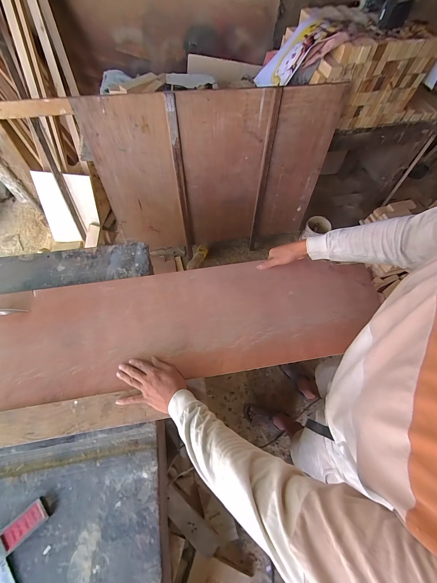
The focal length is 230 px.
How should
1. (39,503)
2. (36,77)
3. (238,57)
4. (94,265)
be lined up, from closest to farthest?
1. (39,503)
2. (94,265)
3. (36,77)
4. (238,57)

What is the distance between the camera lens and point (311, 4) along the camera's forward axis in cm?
113.3

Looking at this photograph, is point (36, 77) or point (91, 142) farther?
point (36, 77)

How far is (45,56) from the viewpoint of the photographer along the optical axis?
4.167ft

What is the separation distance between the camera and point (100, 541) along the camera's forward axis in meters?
0.455

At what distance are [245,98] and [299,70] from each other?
278 mm

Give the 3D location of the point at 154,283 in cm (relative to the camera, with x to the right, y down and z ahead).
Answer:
(-18.7, -2.5, 68.1)

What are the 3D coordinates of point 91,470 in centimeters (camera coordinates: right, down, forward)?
(-27.2, 38.4, 50.2)

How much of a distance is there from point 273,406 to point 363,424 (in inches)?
50.99

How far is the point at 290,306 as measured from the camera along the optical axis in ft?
2.174

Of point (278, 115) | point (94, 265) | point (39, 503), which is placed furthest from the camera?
point (278, 115)

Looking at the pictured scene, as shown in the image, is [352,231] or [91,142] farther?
[91,142]

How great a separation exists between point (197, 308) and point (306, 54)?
1221 millimetres

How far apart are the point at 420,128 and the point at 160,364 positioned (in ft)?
6.557

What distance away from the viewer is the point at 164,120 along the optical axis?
1.057 metres

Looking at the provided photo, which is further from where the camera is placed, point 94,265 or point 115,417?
point 94,265

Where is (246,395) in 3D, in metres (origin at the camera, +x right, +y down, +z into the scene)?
(0.171, 0.628, 1.411)

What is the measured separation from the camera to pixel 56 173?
1.442 metres

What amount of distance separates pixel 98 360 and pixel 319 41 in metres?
1.480

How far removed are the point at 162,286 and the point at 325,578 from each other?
0.602 m

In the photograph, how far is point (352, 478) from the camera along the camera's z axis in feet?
1.481

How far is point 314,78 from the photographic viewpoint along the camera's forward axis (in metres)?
1.029

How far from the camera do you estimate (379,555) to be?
0.172 m
